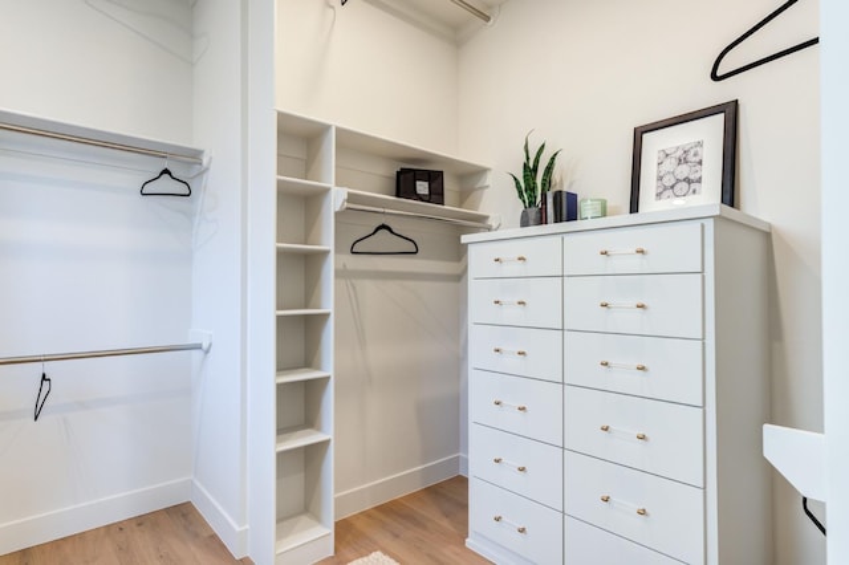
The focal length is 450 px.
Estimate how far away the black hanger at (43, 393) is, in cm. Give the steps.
Endpoints: (45, 372), (34, 422)
Real size ≈ 24.0 cm
Size in pixels = sqrt((45 - 34)^2 + (422 - 372)^2) = 51 px
Distance = focal length * real size / size in pixels = 450 * 24.0 / 51 = 211.8 cm
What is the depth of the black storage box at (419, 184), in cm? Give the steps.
Endpoints: (395, 186), (444, 186)
Real size ≈ 27.5 cm
Size in pixels = 444 - 395 = 49 px
Distance = focal length * real size / size in pixels = 450 * 27.5 / 49 = 252.6 cm
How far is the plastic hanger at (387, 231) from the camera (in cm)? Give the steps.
Endpoints: (349, 247), (419, 246)
Real size ≈ 38.6 cm
Size in pixels = sqrt((419 - 349)^2 + (247 - 246)^2) = 70 px
Distance = focal length * real size / size in pixels = 450 * 38.6 / 70 = 248.1 cm
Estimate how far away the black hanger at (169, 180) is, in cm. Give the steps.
Endpoints: (139, 188), (192, 190)
Real size ≈ 27.9 cm
Size in pixels = sqrt((192 - 139)^2 + (190 - 188)^2) = 53 px
Distance = focal length * real size / size in pixels = 450 * 27.9 / 53 = 236.9 cm
